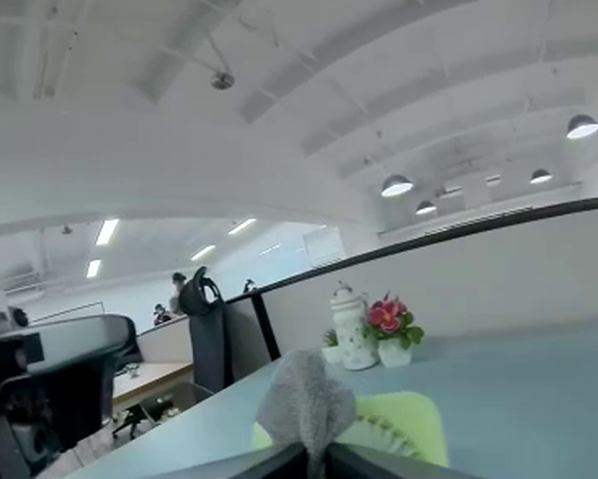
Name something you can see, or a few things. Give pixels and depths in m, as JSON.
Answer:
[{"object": "green placemat", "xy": [406, 425], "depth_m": 0.109}, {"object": "grey cloth", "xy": [304, 399], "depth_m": 0.094}]

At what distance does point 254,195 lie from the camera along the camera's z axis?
3.735m

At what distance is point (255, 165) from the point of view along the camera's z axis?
388.6 centimetres

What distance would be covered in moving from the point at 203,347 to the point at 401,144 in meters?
5.256

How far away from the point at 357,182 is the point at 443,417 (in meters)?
5.970

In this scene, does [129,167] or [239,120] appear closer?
[129,167]

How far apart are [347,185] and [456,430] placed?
230.65 inches

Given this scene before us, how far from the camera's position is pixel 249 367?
931 mm

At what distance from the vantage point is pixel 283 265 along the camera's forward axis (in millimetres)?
5972

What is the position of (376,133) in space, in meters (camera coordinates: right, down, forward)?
(1.372, -2.013, 4.531)

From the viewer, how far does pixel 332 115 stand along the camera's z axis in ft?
13.553

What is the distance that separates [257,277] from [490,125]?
6.173 meters

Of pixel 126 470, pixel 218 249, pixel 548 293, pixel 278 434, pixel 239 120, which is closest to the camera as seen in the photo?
pixel 278 434

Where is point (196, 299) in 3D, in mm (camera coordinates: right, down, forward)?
(-403, 219, 917)

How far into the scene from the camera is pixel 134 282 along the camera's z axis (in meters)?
5.027

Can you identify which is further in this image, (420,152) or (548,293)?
(420,152)

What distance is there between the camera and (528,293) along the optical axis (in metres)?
0.404

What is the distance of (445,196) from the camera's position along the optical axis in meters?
5.777
